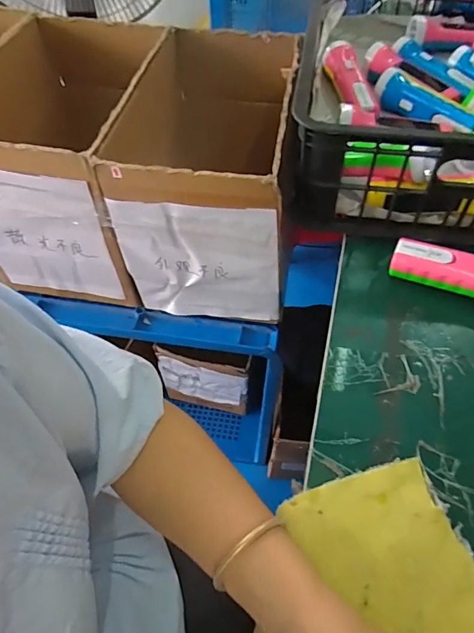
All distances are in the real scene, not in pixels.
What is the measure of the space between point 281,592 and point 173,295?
0.462 metres

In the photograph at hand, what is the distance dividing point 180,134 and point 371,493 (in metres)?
0.722

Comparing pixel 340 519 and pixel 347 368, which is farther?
pixel 347 368

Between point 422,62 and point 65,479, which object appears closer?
point 65,479

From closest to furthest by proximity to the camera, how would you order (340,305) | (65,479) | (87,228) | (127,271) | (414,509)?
1. (65,479)
2. (414,509)
3. (340,305)
4. (87,228)
5. (127,271)

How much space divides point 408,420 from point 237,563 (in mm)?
201

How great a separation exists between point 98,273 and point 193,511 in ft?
1.379

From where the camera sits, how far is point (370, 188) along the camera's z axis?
1.517 feet

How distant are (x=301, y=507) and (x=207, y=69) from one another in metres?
0.684

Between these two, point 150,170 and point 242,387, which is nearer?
point 150,170

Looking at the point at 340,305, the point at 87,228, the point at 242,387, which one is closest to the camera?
the point at 340,305

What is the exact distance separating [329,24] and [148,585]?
0.852 metres

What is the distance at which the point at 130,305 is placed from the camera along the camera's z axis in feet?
2.231

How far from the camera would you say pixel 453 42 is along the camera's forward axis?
0.716 m

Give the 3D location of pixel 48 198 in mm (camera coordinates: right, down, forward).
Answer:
(-226, -141, 528)

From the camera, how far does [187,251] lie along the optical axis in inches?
21.94

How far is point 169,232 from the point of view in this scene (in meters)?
0.538

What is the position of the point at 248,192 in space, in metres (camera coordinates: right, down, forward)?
(0.013, -0.134, 0.463)

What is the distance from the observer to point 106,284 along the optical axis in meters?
0.644

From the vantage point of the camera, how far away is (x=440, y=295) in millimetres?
452

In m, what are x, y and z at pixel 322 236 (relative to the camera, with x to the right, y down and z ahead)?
(0.276, -0.255, 1.352)

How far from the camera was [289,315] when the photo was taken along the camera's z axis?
0.985 meters

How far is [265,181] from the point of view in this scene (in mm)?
450
